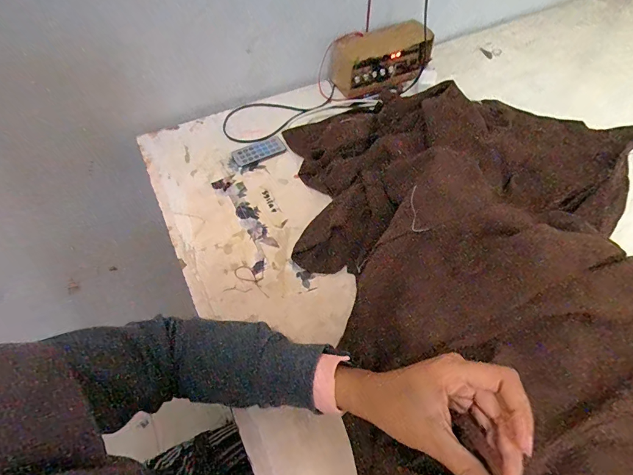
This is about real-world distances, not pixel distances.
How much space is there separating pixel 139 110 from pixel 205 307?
16.33 inches

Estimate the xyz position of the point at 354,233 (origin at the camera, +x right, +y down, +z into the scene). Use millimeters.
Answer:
(48, -5, 474)

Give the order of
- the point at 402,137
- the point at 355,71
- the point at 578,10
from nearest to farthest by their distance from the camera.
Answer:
the point at 402,137
the point at 355,71
the point at 578,10

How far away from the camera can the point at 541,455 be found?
12.26 inches

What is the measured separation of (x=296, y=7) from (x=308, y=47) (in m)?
0.122

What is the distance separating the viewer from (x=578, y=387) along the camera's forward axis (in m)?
0.339

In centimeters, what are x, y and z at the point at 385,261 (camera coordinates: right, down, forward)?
(7.5, 2.6, 40.3)

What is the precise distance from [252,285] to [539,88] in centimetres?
66.3

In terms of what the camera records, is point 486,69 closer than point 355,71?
No

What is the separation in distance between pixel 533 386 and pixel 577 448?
0.054 m

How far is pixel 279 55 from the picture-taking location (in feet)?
2.355

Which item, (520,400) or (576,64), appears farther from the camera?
(576,64)

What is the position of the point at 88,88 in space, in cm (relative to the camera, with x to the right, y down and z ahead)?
(-34.4, -22.4, 56.0)

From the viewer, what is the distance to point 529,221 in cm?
40.9

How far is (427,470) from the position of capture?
0.325 metres

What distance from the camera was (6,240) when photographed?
0.456 metres

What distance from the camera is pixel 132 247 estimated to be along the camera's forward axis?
1.725ft

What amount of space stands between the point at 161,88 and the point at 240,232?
0.295 meters

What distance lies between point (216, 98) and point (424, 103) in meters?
0.411

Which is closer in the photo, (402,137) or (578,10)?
(402,137)

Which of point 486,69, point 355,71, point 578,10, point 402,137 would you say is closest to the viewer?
point 402,137

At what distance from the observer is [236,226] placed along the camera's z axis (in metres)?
0.530

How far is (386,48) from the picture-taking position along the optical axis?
0.709 metres
